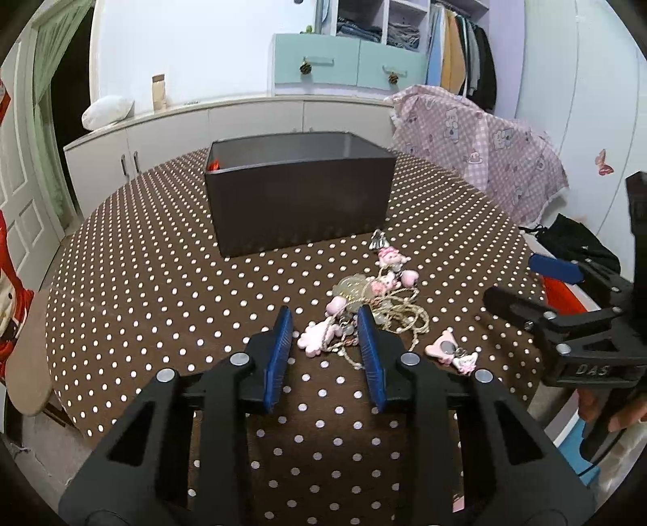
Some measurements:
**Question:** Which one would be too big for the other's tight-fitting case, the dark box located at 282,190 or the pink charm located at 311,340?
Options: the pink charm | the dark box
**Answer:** the dark box

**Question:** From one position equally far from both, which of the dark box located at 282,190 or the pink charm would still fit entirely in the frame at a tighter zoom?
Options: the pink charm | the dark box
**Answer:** the pink charm

